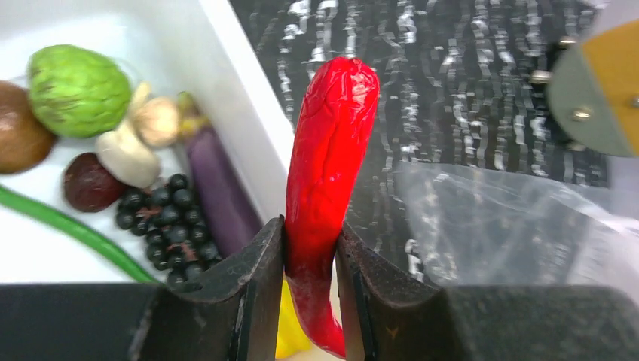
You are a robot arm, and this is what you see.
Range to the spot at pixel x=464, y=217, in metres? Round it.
Maybe 0.49 m.
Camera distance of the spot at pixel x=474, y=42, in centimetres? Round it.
53 cm from the camera.
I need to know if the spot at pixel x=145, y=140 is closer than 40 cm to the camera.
yes
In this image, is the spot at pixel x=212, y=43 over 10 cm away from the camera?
yes
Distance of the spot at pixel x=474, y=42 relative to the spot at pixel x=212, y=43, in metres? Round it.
Estimated: 0.47 m.
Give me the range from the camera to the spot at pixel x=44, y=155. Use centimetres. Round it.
It's 28 cm away.
